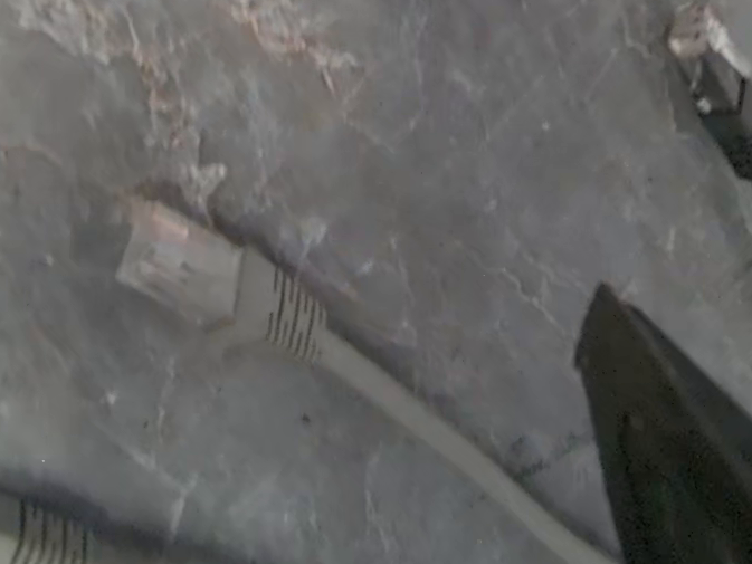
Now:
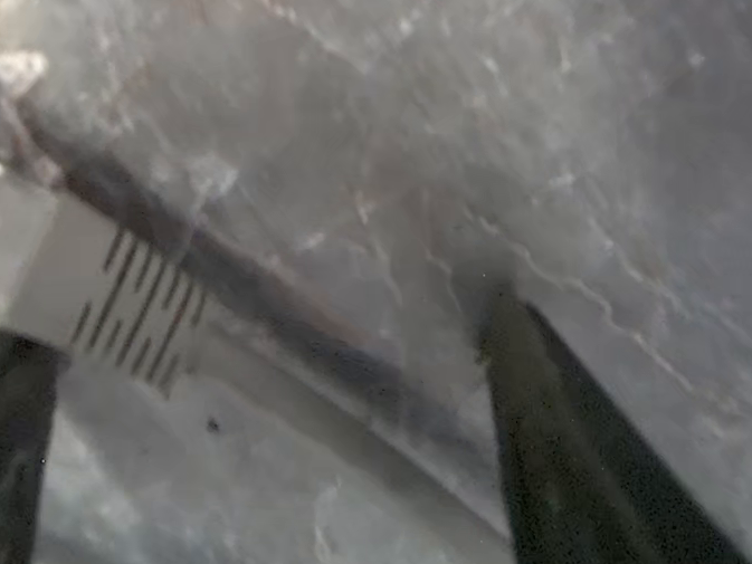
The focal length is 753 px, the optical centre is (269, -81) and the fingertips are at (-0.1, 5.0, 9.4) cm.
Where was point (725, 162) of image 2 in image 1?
[565, 183]
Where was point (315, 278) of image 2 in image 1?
[367, 293]
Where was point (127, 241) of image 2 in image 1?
[280, 273]
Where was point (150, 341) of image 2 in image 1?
[302, 334]
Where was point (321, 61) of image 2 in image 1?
[371, 150]
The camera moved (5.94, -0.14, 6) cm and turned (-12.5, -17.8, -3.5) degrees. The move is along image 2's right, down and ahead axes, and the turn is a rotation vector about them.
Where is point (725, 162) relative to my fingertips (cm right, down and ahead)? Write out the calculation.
Match in image 1: (565, 183)
Lens distortion: small
Corrected for the turn = (565, 183) rotated by (12.5, 17.8, 3.5) degrees = (839, 67)
Parallax in x = 839 - 725 = 114 px
Pixels from centre = 839 - 269 = 570 px
Depth = (focal length · move right - pixels from centre · move ahead) / parallax = (753 · 5.94 - 570 · 6) / 114 = (4472.82 - 3420) / 114 = 1052.82 / 114 = 9.2 cm
Right of the camera ≈ 5.6 cm
Down from the camera ≈ 2.8 cm
From the fingertips = (right, down, depth) - fingertips = (5.6, 2.8, 9.2) - (-0.1, 5.0, 9.4) = (5.7, -2.2, -0.2) cm
Between the fingers? no
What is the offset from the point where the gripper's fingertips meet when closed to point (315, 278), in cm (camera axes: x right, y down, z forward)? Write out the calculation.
Match in image 1: (367, 293)
Lens distortion: small
Corrected for the turn = (367, 293) rotated by (12.5, 17.8, 3.5) degrees = (585, 139)
Parallax in x = 585 - 315 = 270 px
Pixels from centre = 585 - 269 = 316 px
Depth = (focal length · move right - pixels from centre · move ahead) / parallax = (753 · 5.94 - 316 · 6) / 270 = (4472.82 - 1896) / 270 = 2576.82 / 270 = 9.5 cm
Right of the camera ≈ 0.6 cm
Down from the camera ≈ 4.3 cm
From the fingertips = (right, down, depth) - fingertips = (0.6, 4.3, 9.5) - (-0.1, 5.0, 9.4) = (0.7, -0.7, 0.1) cm
Between the fingers? yes
